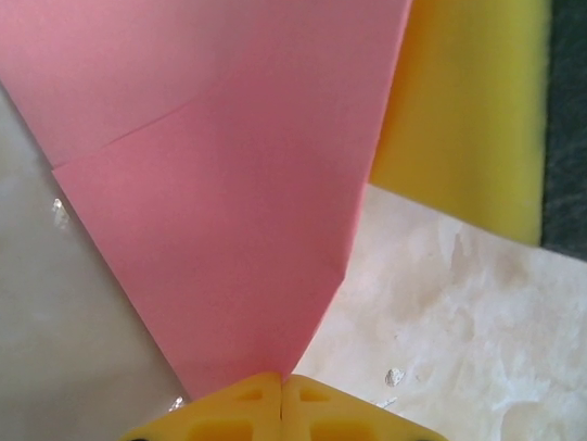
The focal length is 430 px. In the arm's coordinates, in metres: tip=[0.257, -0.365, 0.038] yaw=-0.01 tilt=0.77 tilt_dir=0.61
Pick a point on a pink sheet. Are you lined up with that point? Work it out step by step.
Pink sheet: at (202, 110)
Where the gripper would land, going straight down: (254, 381)
Error right in the image ≈ -0.013 m
Error up in the image ≈ 0.063 m
Image right, in the arm's axes = (cos(yaw), sin(yaw)) = (cos(-0.01), sin(-0.01)) = (1.000, -0.010)
Image up, in the arm's axes = (-sin(yaw), cos(yaw)) = (0.010, 1.000)
Move = error right * image right + error up * image up = -0.013 * (1.000, -0.010) + 0.063 * (0.010, 1.000) = (-0.012, 0.063) m
Target = tip + move = (0.257, -0.365) + (-0.012, 0.063) = (0.245, -0.302) m
Distance to move = sqrt((-0.012)^2 + 0.063^2) = 0.064 m
Lined up (within 0.02 m)? 0.064 >= 0.02, so no
